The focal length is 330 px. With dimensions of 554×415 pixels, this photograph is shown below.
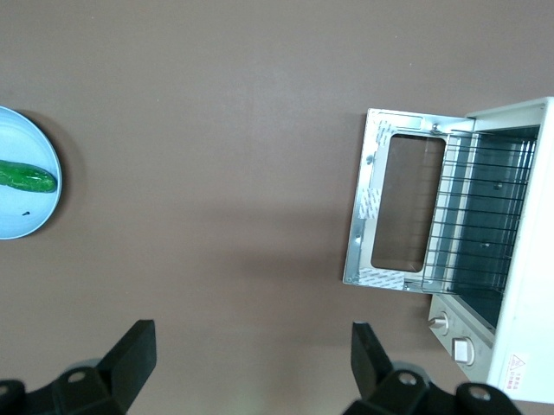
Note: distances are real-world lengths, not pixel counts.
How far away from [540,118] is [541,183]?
2.78 inches

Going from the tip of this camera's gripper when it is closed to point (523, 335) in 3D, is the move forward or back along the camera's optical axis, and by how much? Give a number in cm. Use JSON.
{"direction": "forward", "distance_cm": 23.4}

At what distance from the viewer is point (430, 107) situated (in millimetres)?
549

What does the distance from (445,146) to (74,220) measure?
66.3 centimetres

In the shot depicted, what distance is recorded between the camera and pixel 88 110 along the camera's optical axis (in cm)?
56.5

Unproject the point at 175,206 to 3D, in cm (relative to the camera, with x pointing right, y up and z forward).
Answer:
(-18.7, 0.3, 59.0)

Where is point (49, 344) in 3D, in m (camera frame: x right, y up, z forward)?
(-0.450, -0.267, 0.644)

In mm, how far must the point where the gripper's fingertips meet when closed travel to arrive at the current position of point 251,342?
520

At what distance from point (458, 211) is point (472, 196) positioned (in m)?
0.031

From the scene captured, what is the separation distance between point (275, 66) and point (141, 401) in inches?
27.05

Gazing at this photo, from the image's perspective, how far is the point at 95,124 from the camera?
569 mm

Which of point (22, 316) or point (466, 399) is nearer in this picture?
point (466, 399)

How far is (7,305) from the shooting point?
2.070 ft

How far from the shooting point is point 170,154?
574 mm

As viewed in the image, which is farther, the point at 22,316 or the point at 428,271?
the point at 22,316

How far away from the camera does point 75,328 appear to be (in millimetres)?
636

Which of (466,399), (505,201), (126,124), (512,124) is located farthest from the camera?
(126,124)

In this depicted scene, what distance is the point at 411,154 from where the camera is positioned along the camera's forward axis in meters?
0.564

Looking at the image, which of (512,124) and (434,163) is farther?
(434,163)

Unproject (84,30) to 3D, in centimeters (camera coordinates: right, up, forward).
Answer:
(-32.3, 29.2, 54.3)

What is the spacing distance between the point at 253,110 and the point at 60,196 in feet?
1.241

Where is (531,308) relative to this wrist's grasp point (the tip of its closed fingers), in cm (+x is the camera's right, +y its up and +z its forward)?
(30.1, -6.3, 22.8)

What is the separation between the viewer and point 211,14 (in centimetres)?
53.4

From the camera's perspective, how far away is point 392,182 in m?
0.574

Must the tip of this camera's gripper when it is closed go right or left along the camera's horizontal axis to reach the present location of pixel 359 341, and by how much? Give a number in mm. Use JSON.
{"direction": "right", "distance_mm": 38}

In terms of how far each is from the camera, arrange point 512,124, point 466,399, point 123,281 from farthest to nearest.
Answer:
point 123,281 → point 512,124 → point 466,399

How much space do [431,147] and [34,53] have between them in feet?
2.242
